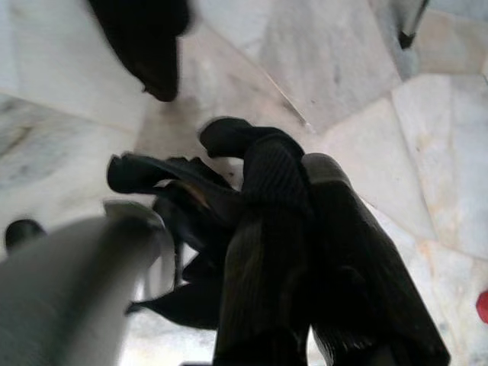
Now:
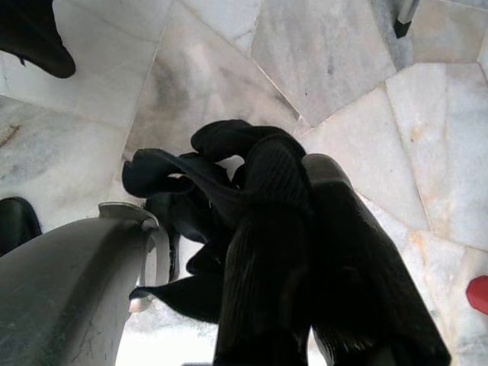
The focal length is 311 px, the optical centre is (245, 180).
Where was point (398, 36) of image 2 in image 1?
[403, 48]
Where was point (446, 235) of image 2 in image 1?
[454, 245]
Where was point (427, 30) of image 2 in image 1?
[431, 42]
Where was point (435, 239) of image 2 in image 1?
[443, 249]
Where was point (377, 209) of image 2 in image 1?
[384, 218]
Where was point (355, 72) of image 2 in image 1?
[361, 82]
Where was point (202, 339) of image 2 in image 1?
[205, 348]
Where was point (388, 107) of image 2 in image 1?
[394, 117]
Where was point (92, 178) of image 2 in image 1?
[100, 180]
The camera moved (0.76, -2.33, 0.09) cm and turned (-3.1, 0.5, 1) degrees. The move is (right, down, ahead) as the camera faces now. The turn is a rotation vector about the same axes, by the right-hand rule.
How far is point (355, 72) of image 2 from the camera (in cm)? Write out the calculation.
In image 1: (361, 82)
Lens distortion: small
Without the rotation = (361, 82) rotated by (3.1, -0.5, -1) degrees = (358, 61)
Disparity in y = 61 - 72 = -11 px
Pixels from centre = 61 - 180 = -119 px
Depth = (focal length × move down - pixels from centre × move ahead) / disparity = (311 × (-2.33) - (-119) × 0.09) / (-11) = (-724.63 - (-10.71)) / (-11) = -713.92 / (-11) = 64.9 cm
